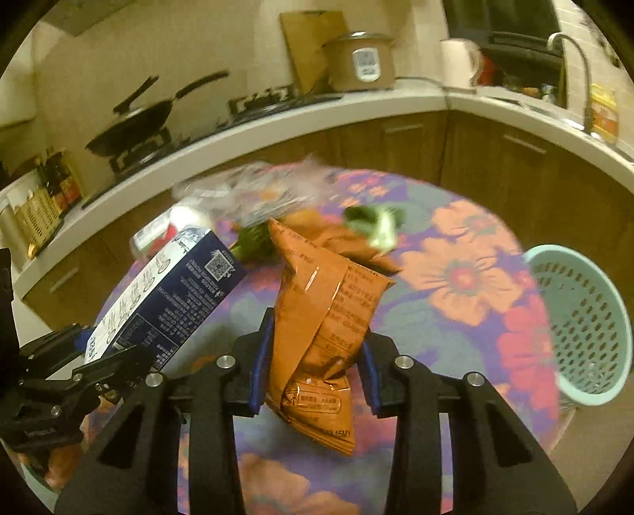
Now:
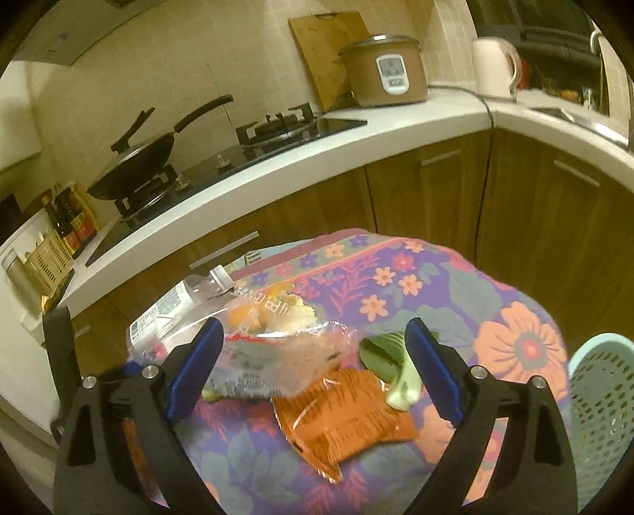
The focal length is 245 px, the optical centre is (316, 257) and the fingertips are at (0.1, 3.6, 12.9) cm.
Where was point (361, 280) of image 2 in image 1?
[339, 189]
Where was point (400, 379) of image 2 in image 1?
[377, 231]
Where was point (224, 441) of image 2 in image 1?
[226, 308]
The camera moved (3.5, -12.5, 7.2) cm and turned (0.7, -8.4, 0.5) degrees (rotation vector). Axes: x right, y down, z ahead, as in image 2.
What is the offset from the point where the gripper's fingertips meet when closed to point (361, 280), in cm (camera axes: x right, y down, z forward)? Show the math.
In image 1: (339, 189)
Lens distortion: small
Corrected for the turn = (339, 189) rotated by (-0.7, 8.4, -0.5) degrees = (375, 190)
Shift in y = 190 - 280 = -90 px
Pixels from centre = 190 - 257 = -67 px
Depth = (focal length × move down - pixels from centre × move ahead) / shift = (245 × (-12.5) - (-67) × 7.2) / (-90) = (-3062.5 - (-482.4)) / (-90) = -2580.1 / (-90) = 28.7 cm
Right of the camera = (x - centre x) × depth / focal length = (361 - 316) × 28.7 / 245 = 5.3 cm
Down from the camera = (y - centre y) × depth / focal length = (280 - 257) × 28.7 / 245 = 2.7 cm
From the fingertips = (right, down, depth) - fingertips = (5.3, 2.7, 28.7) - (0.1, 3.6, 12.9) = (5.2, -0.9, 15.8) cm
If I closed now, would that point be between the fingertips? no
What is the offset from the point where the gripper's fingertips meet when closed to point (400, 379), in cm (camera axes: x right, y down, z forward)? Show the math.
In image 1: (377, 231)
Lens distortion: too large to triangulate
Depth ≈ 16.9 cm
Right of the camera ≈ 6.7 cm
Down from the camera ≈ 9.7 cm
From the fingertips = (right, down, depth) - fingertips = (6.7, 9.7, 16.9) - (0.1, 3.6, 12.9) = (6.6, 6.1, 4.0) cm
If I closed now, would that point be between the fingertips? no
